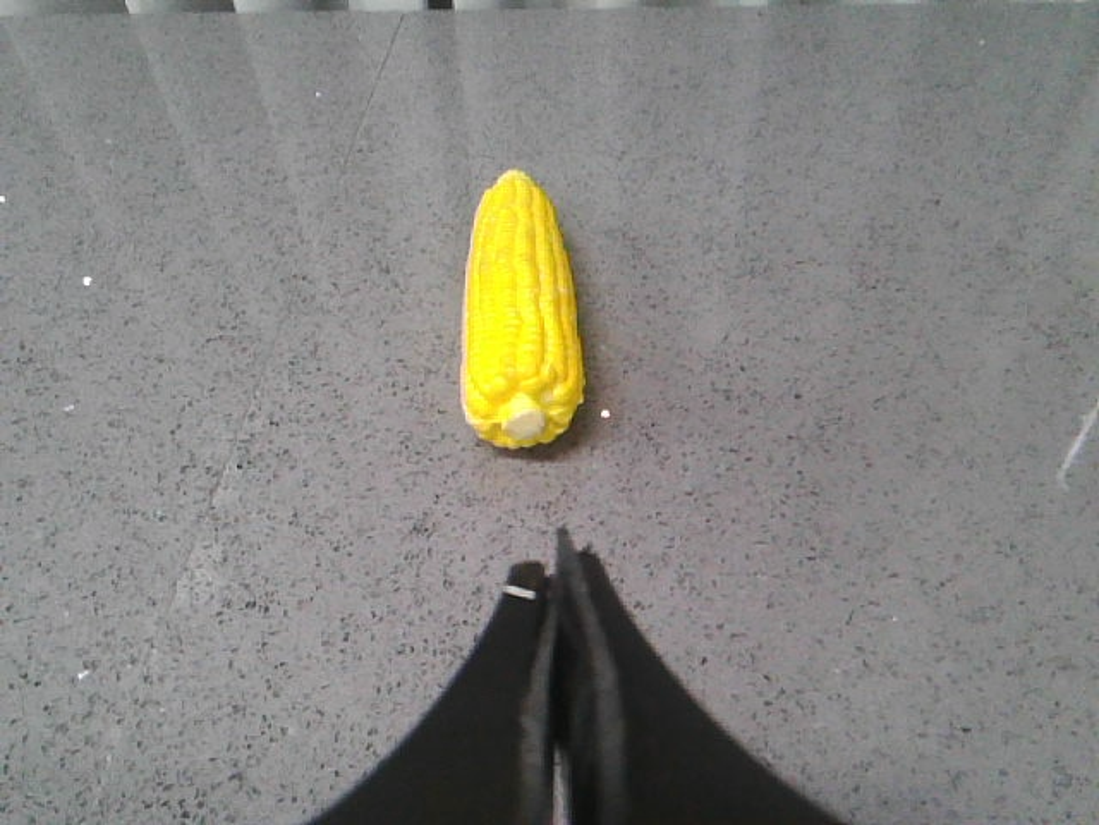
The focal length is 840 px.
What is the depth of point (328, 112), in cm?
55.1
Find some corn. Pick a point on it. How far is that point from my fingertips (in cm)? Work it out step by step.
Where the fingertips would meet: at (565, 624), depth ≈ 11.7 cm
Corn: at (521, 342), depth ≈ 32.3 cm
Ahead = object depth − fingertip depth = 32.3 − 11.7 = 20.6 cm
Right of the fingertips ≈ -1.2 cm
Down from the fingertips ≈ -5.1 cm
Straight-line distance = √(ahead² + right² + down²) = √(20.6² + (-1.2)² + (-5.1)²) = 21.3 cm
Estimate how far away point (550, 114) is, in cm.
54.3
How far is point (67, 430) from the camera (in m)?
0.359
